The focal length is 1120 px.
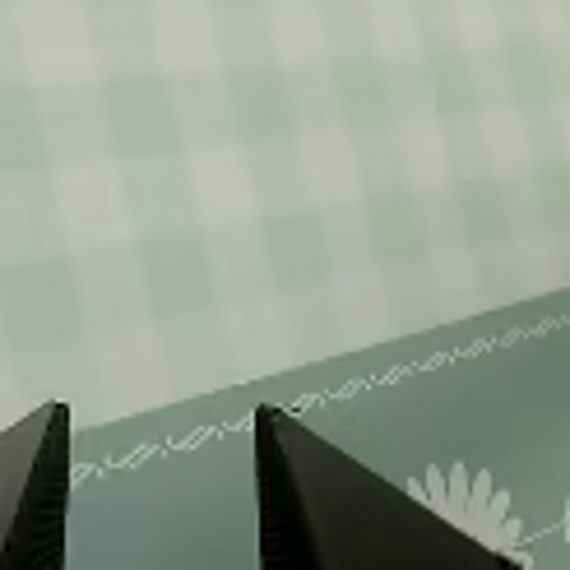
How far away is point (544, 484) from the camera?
27.12 inches

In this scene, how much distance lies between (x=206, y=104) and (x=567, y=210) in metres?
0.290

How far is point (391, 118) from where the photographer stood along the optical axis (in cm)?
65.5

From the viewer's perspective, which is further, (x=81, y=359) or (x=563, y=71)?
(x=563, y=71)

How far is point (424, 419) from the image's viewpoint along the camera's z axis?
2.072ft

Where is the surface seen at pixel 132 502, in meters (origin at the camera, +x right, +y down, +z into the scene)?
(-0.069, 0.099, 0.501)

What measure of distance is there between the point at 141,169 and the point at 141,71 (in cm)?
5.0

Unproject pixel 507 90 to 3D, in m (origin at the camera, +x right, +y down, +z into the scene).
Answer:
(0.142, -0.125, 0.728)

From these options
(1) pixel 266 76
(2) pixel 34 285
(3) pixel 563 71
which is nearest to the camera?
(2) pixel 34 285

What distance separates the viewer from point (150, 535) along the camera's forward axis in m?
0.504

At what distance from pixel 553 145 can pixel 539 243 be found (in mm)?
71

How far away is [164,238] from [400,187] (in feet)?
0.563

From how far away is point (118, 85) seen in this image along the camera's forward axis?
53.4 cm

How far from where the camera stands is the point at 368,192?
632mm

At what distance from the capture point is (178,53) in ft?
1.842

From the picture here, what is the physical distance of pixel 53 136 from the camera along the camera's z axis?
1.661ft

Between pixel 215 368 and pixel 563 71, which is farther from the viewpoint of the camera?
pixel 563 71

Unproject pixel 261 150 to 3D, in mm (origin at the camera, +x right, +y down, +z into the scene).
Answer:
(-12, -71, 587)

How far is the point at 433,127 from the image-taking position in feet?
2.219

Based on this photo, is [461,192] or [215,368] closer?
[215,368]

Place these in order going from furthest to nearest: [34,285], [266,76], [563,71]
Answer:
1. [563,71]
2. [266,76]
3. [34,285]

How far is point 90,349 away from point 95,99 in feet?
0.396

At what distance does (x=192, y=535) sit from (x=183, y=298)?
112 mm
